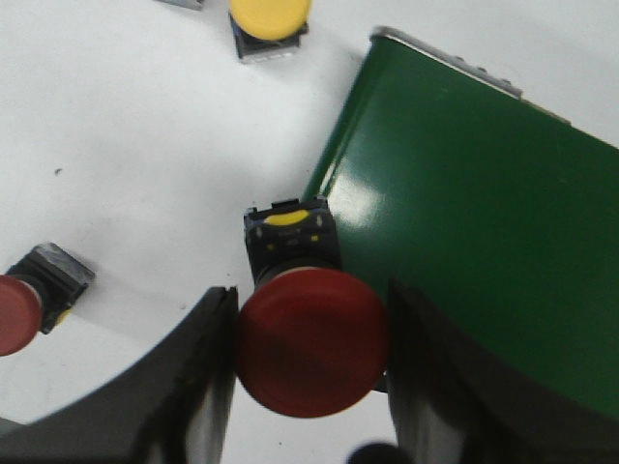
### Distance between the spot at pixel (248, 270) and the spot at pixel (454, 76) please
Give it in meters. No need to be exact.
About 0.17 metres apart.

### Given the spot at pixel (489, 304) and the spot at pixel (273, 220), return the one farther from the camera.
Probably the spot at pixel (489, 304).

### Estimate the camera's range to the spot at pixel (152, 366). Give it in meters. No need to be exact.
It's roughly 0.08 metres from the lens.

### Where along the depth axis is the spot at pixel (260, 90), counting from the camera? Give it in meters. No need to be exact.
Approximately 0.29 metres.

